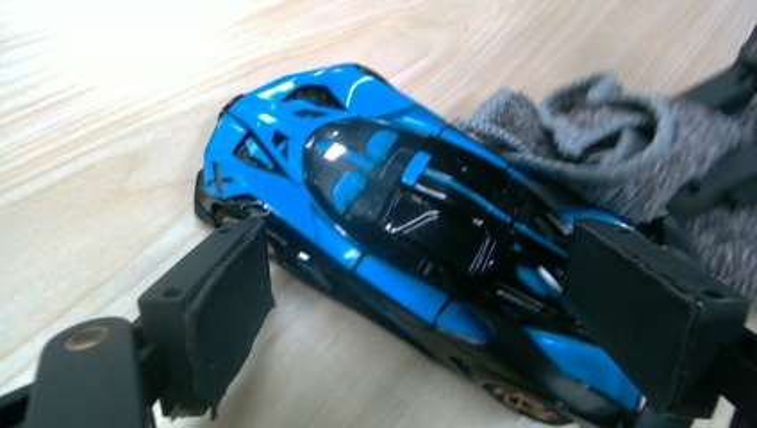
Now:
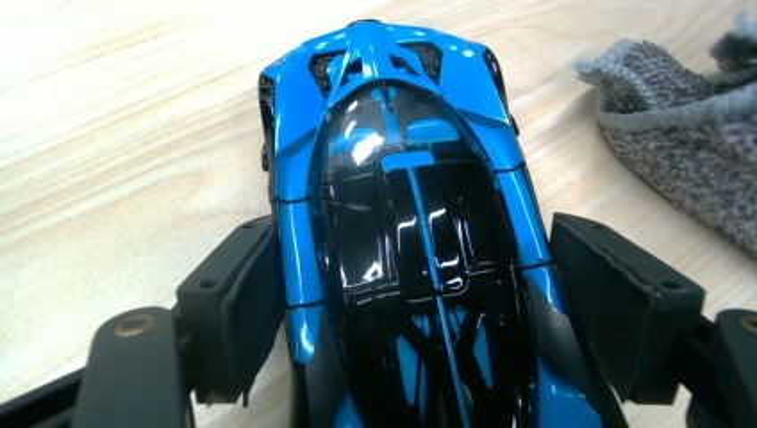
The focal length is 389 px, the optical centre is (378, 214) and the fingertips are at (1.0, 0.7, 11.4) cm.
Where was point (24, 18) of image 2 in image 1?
out of view
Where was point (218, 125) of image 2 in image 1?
[144, 111]
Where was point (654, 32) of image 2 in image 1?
[492, 20]
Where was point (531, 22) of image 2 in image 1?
[403, 14]
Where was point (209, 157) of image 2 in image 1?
[142, 139]
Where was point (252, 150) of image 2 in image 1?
[184, 129]
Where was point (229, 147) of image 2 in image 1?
[160, 128]
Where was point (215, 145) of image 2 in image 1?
[145, 128]
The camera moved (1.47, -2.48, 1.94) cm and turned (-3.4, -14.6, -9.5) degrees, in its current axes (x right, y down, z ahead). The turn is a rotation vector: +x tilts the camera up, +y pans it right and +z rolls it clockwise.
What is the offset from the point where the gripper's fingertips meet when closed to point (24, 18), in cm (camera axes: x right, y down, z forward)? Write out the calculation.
In image 1: out of view, so can't triangulate
Depth: about 13.7 cm
Right of the camera = (x - centre x) * depth / focal length = (24 - 378) * 13.7 / 389 = -12.5 cm
Down from the camera = (y - centre y) * depth / focal length = (18 - 214) * 13.7 / 389 = -6.9 cm
Offset = (right, down, depth) - fingertips = (-12.5, -6.9, 13.7) - (1.0, 0.7, 11.4) = (-13.5, -7.6, 2.3) cm
Between the fingers? no
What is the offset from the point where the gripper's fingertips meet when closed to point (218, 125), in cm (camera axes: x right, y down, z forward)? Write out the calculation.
In image 1: (144, 111)
Lens distortion: small
With the camera's turn undone = (144, 111) rotated by (3.4, 14.6, 9.5) degrees = (279, 71)
Parallax in x = 279 - 218 = 61 px
Pixels from centre = 279 - 378 = -99 px
Depth = (focal length * move right - pixels from centre * move ahead) / parallax = (389 * 1.47 - (-99) * 1.94) / 61 = (571.83 - (-192.06)) / 61 = 763.89 / 61 = 12.5 cm
Right of the camera = (x - centre x) * depth / focal length = (218 - 378) * 12.5 / 389 = -5.1 cm
Down from the camera = (y - centre y) * depth / focal length = (125 - 214) * 12.5 / 389 = -2.9 cm
Offset = (right, down, depth) - fingertips = (-5.1, -2.9, 12.5) - (1.0, 0.7, 11.4) = (-6.1, -3.6, 1.1) cm
Between the fingers? no
